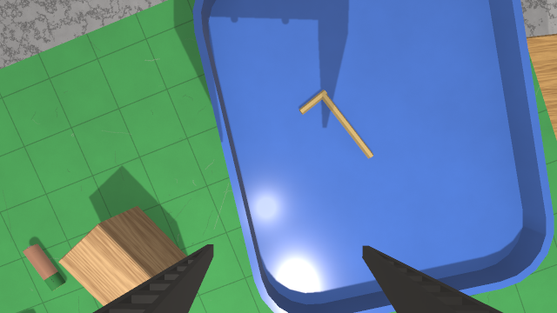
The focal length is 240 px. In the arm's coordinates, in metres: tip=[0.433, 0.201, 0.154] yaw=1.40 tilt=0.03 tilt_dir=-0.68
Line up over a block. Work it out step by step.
Block: at (120, 255)
Going straight down, the gripper lands at: (284, 204)
Gap right in the image: about -0.117 m
Gap up in the image: about -0.027 m
Image right, in the arm's axes = (cos(yaw), sin(yaw)) = (cos(1.40), sin(1.40)) = (0.170, 0.985)
Image up, in the arm's axes = (-sin(yaw), cos(yaw)) = (-0.985, 0.170)
Move = gap right * image right + gap up * image up = -0.117 * (0.170, 0.985) + (-0.027) * (-0.985, 0.170) = (0.007, -0.120) m
Target = tip + move = (0.433, 0.201) + (0.007, -0.120) = (0.440, 0.081) m
Length of the move = sqrt(0.007^2 + (-0.120)^2) = 0.120 m
Already lined up (within 0.02 m)? 0.120 >= 0.02, so no
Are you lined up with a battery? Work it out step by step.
Battery: at (43, 267)
Going straight down, the gripper lands at: (284, 204)
Gap right in the image: about -0.213 m
Gap up in the image: about -0.060 m
Image right, in the arm's axes = (cos(yaw), sin(yaw)) = (cos(1.40), sin(1.40)) = (0.170, 0.985)
Image up, in the arm's axes = (-sin(yaw), cos(yaw)) = (-0.985, 0.170)
Move = gap right * image right + gap up * image up = -0.213 * (0.170, 0.985) + (-0.060) * (-0.985, 0.170) = (0.023, -0.220) m
Target = tip + move = (0.433, 0.201) + (0.023, -0.220) = (0.456, -0.019) m
Length of the move = sqrt(0.023^2 + (-0.220)^2) = 0.221 m
Lined up (within 0.02 m)? 0.221 >= 0.02, so no
